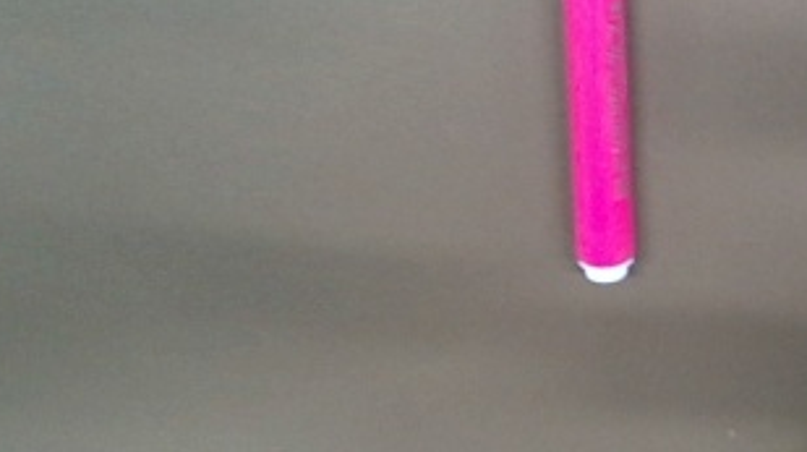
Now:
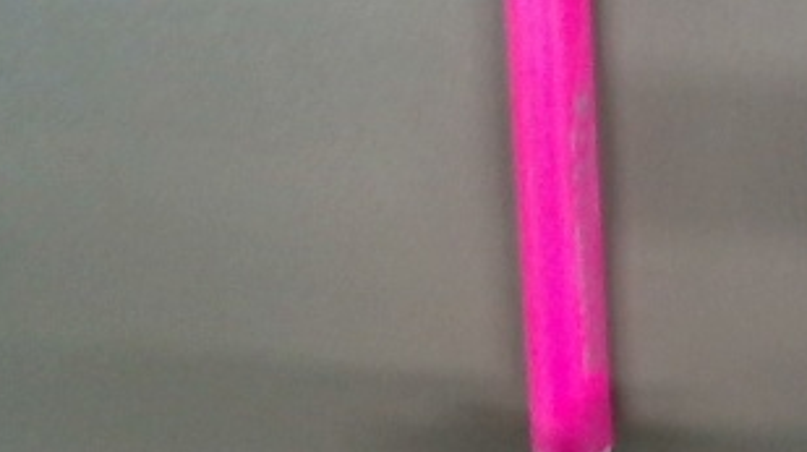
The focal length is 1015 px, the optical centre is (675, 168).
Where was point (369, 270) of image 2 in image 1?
[461, 128]
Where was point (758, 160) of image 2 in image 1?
[741, 50]
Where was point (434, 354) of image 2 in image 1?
[507, 190]
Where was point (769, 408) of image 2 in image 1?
[747, 231]
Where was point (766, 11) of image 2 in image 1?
out of view
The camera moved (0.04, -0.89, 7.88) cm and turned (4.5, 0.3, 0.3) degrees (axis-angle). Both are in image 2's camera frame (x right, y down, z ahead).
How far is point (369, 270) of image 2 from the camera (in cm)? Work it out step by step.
In image 1: (461, 128)
Lens distortion: small
Without the rotation = (461, 128) rotated by (-4.5, -0.3, -0.3) degrees = (455, 209)
Parallax in x = 455 - 369 = 86 px
Pixels from centre = 455 - 675 = -220 px
Depth = (focal length * move right - pixels from centre * move ahead) / parallax = (1015 * 0.04 - (-220) * 7.88) / 86 = (40.6 - (-1733.6)) / 86 = 1774.2 / 86 = 20.6 cm
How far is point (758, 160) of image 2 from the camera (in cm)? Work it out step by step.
In image 1: (741, 50)
Lens distortion: small
Without the rotation = (741, 50) rotated by (-4.5, -0.3, -0.3) degrees = (735, 130)
Parallax in y = 130 - 160 = -30 px
Pixels from centre = 130 - 168 = -38 px
Depth = (focal length * move down - pixels from centre * move ahead) / parallax = (1015 * (-0.89) - (-38) * 7.88) / (-30) = (-903.35 - (-299.44)) / (-30) = -603.91 / (-30) = 20.1 cm
